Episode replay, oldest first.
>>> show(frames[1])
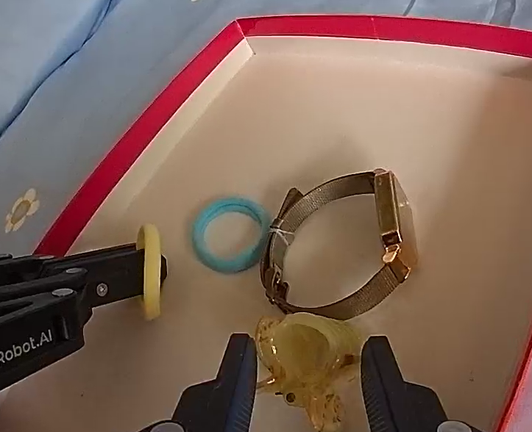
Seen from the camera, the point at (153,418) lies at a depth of 0.16 m.
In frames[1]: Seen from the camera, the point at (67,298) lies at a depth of 0.13 m.
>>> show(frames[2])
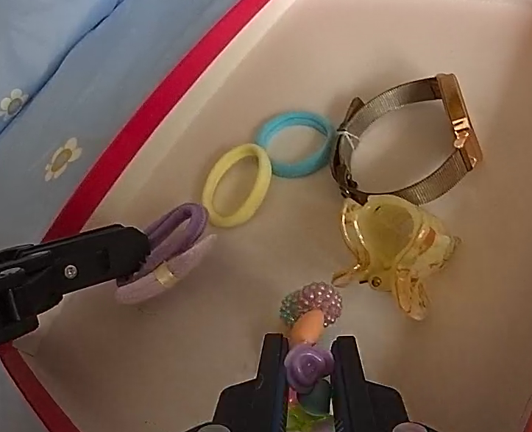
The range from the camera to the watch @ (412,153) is 0.17 m.
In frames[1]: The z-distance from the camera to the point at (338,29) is 0.24 m.
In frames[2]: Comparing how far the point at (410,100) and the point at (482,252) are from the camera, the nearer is the point at (482,252).
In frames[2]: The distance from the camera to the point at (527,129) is 0.16 m.
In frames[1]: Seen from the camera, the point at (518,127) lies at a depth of 0.17 m.
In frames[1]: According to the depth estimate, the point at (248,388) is 0.10 m from the camera.
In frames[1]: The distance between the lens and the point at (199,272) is 0.20 m.
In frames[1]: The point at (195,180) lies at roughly 0.23 m from the camera.
